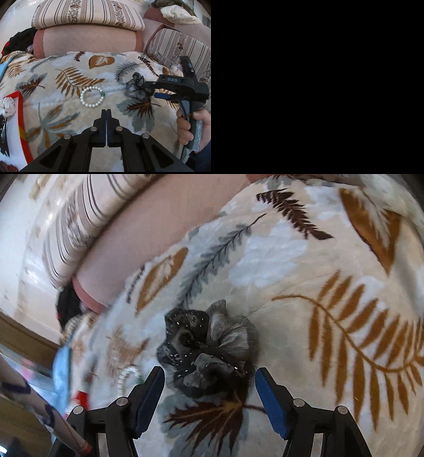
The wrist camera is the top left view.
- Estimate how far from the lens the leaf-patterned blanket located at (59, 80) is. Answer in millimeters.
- Roughly 252 mm.
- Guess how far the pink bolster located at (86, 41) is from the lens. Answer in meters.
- Roughly 0.445 m.
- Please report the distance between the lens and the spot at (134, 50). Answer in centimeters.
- Roughly 57.5 cm.
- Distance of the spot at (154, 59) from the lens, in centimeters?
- Roughly 52.7 cm.
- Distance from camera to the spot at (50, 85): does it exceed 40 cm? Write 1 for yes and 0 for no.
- 0
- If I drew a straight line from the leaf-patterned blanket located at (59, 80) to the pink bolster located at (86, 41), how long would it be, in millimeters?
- Roughly 313 mm.
